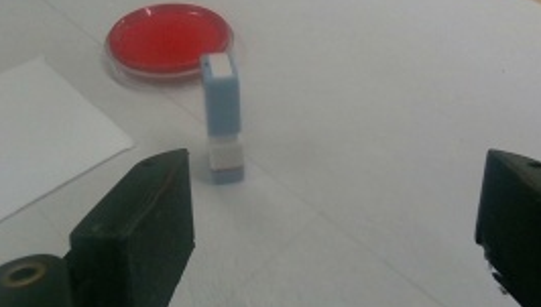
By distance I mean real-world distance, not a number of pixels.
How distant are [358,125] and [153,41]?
140 mm

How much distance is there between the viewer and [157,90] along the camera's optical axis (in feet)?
0.889

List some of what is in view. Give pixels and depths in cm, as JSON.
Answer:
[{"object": "bench", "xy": [436, 64], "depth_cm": 29.6}, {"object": "blue block", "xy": [220, 114], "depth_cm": 19.2}, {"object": "red dish", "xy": [169, 39], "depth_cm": 28.7}]

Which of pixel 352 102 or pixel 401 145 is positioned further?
pixel 352 102

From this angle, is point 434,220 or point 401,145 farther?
point 401,145

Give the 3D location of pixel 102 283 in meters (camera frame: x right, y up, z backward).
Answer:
(-0.025, -0.020, -0.068)

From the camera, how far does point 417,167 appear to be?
0.232 metres

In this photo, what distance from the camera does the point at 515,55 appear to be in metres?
0.304

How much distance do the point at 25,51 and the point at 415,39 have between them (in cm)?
26.6

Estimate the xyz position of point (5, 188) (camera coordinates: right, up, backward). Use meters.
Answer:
(-0.127, -0.017, -0.220)

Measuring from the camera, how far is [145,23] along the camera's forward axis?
298mm

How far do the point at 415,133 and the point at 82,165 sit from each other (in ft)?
0.593

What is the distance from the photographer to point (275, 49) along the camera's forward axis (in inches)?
11.93

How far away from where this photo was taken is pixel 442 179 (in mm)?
226

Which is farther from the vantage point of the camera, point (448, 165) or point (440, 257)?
point (448, 165)

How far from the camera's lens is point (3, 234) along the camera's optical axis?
0.663 feet

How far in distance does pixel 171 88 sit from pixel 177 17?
0.063 m

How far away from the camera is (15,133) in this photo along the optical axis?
0.245 meters
